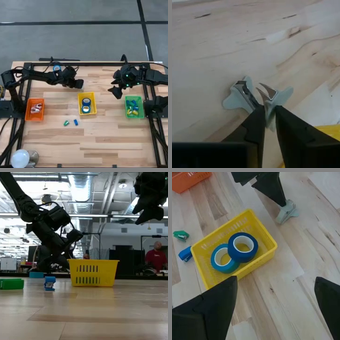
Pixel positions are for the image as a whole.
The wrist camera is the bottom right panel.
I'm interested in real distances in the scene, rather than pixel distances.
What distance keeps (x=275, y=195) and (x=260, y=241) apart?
0.10m

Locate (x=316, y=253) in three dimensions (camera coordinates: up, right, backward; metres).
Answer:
(0.005, 0.124, -0.303)

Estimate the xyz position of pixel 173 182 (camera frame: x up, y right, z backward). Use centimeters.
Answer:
(21.1, -23.8, -44.3)

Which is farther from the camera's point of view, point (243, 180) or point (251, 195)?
point (251, 195)

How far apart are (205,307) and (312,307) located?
9.91 inches

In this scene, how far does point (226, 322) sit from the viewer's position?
8.6cm

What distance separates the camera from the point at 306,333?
0.848ft

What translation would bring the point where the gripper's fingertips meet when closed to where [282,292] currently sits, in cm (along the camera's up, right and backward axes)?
(-5.2, 3.8, -18.6)

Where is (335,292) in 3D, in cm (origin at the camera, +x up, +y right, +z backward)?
(-1.9, 4.3, -7.8)

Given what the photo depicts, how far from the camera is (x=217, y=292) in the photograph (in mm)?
79

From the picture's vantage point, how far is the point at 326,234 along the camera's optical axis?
310mm

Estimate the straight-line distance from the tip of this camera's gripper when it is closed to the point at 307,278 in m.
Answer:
0.20

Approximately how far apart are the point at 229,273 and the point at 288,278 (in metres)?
0.13

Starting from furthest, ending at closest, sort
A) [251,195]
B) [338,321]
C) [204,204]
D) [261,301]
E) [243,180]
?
[204,204] → [251,195] → [261,301] → [243,180] → [338,321]

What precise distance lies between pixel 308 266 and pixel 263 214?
0.547ft

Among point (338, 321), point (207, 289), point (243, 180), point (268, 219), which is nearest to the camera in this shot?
point (338, 321)

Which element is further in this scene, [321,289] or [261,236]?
[261,236]

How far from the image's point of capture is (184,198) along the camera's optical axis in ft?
1.56

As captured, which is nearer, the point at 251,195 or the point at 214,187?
the point at 251,195

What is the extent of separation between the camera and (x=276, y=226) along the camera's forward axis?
0.35 metres

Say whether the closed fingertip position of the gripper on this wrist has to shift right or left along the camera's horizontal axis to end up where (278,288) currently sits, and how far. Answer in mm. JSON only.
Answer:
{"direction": "right", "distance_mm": 29}

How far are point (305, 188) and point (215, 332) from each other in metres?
0.38

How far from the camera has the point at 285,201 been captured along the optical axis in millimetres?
318

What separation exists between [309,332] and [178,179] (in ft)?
1.67

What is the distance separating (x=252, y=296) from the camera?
30.8 centimetres

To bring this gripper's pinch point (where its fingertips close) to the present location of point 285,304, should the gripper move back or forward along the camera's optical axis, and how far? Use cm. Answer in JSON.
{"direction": "forward", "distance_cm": 17.7}

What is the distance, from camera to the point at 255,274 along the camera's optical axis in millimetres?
323
